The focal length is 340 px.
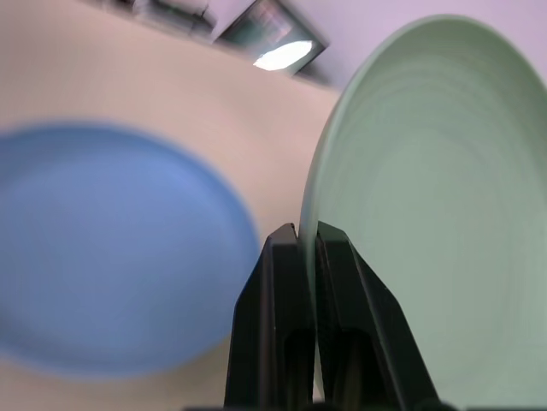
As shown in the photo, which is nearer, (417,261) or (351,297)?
(351,297)

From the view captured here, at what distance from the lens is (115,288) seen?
19.6 centimetres

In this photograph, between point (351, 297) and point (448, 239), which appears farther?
point (448, 239)

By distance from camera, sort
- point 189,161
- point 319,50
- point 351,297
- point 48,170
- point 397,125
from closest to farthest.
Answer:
1. point 351,297
2. point 397,125
3. point 48,170
4. point 189,161
5. point 319,50

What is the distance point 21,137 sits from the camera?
20.7 centimetres

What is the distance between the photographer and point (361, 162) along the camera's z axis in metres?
0.128

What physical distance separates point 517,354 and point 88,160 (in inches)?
10.81

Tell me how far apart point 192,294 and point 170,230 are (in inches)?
2.04

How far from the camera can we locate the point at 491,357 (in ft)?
0.503

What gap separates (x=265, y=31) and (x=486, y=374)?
89.5 centimetres

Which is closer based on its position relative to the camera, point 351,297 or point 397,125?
point 351,297

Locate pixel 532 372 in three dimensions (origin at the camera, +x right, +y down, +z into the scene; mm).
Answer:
(121, 76, 154)

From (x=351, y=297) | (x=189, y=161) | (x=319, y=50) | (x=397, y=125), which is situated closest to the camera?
(x=351, y=297)

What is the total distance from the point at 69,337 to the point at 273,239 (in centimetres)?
14.3

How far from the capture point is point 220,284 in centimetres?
23.3

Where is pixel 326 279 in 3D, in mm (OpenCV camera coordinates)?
(12, 16, 72)

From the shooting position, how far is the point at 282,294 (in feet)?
0.222

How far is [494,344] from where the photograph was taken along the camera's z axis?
0.156 meters

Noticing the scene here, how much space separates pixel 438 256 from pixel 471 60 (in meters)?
0.087

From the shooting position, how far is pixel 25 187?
203mm

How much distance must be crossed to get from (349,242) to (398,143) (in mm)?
78

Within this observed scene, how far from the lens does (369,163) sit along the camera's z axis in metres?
0.130

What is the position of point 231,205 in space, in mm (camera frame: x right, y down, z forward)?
(-31, -1, 281)
